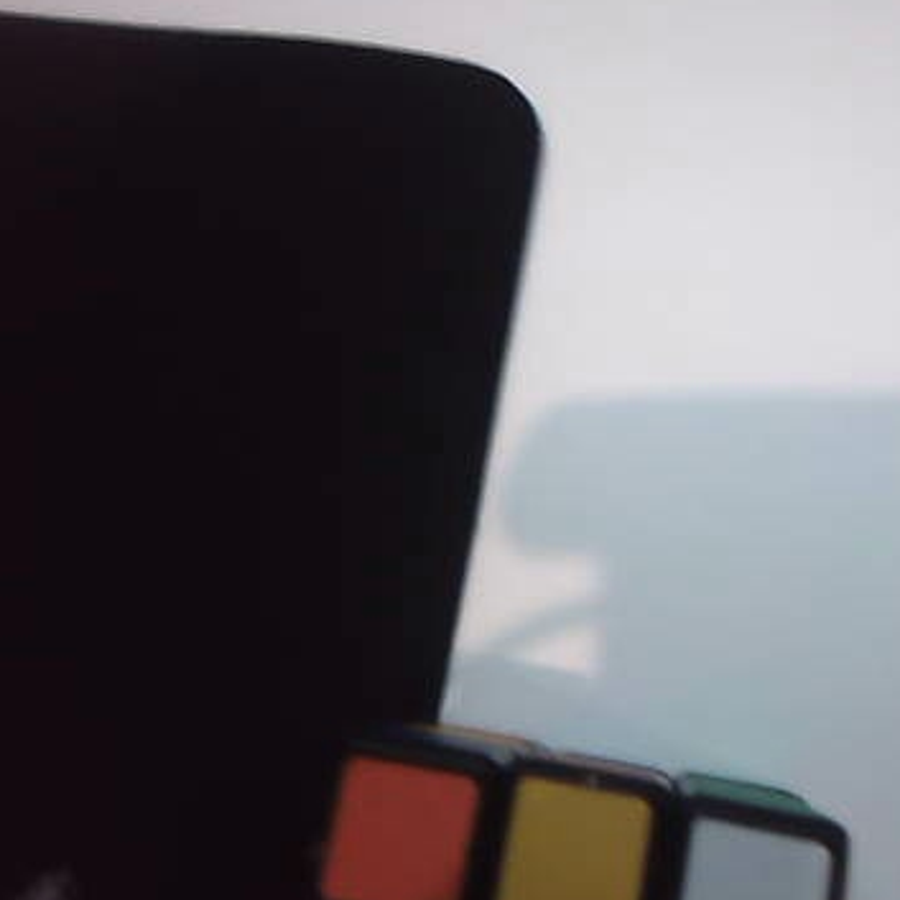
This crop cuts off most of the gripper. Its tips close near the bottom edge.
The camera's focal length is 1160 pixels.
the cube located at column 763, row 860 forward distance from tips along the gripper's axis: 0.02 m.
